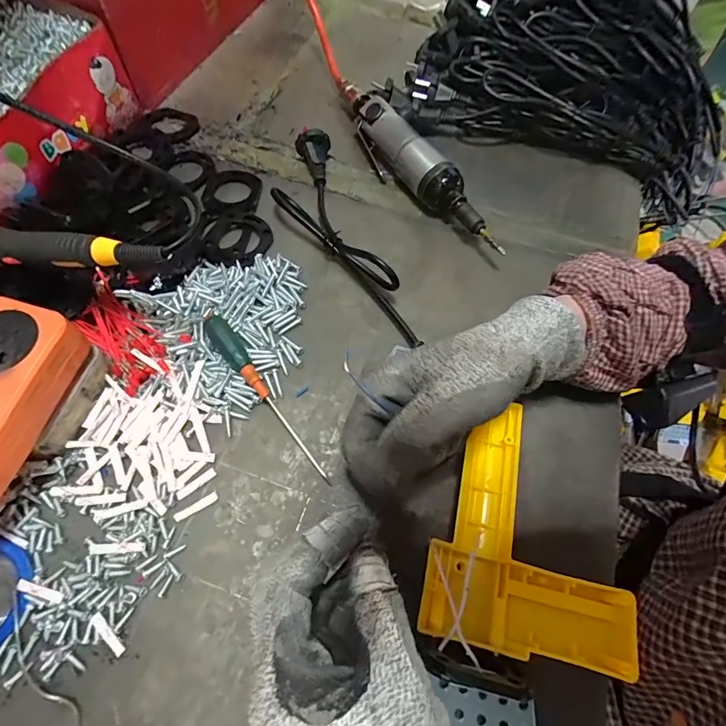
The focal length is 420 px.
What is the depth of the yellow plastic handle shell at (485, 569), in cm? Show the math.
Opposite edges: (519, 404), (519, 661)
True size across the view ≈ 16.0 cm
Size in the image = 661 − 404 = 257 px
Distance = focal length × true size / size in the image = 420 × 16.0 / 257 = 26.1 cm
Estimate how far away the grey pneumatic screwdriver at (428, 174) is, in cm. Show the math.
Opposite edges: (353, 102), (505, 254)
True size across the view ≈ 20.4 cm
Size in the image = √((505 − 353)² + (254 − 102)²) = 215 px
Distance = focal length × true size / size in the image = 420 × 20.4 / 215 = 39.9 cm
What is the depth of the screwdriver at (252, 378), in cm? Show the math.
Opposite edges: (202, 324), (329, 481)
True size across the view ≈ 14.2 cm
Size in the image = √((329 − 202)² + (481 − 324)²) = 202 px
Distance = focal length × true size / size in the image = 420 × 14.2 / 202 = 29.5 cm
